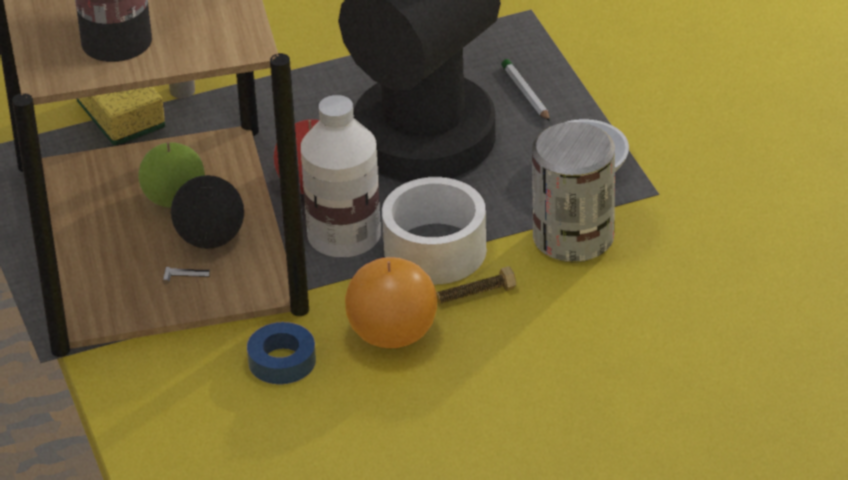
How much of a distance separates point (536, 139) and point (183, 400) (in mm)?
393

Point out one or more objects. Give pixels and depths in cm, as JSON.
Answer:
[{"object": "can", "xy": [573, 191], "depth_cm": 265.4}, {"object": "pencil", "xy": [525, 88], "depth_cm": 289.6}]

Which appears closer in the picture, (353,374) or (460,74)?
(353,374)

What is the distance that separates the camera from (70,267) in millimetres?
2719

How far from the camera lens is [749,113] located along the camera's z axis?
2871 mm

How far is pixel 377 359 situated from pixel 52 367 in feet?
3.44

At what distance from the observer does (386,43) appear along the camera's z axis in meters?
2.72

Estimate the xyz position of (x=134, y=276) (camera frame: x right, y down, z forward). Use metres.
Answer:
(-0.261, 0.033, 2.707)

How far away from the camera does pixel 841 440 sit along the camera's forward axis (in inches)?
99.65

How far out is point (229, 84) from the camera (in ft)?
9.62

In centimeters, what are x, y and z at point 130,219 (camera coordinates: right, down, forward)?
(-27.1, -1.9, 276.8)

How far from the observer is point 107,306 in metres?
2.68

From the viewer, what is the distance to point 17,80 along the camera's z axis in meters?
2.77

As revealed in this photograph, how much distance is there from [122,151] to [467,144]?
0.33 metres

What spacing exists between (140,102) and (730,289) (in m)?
0.60

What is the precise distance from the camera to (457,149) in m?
2.79

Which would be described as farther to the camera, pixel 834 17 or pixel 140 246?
pixel 834 17

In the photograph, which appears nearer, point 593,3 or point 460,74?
point 460,74
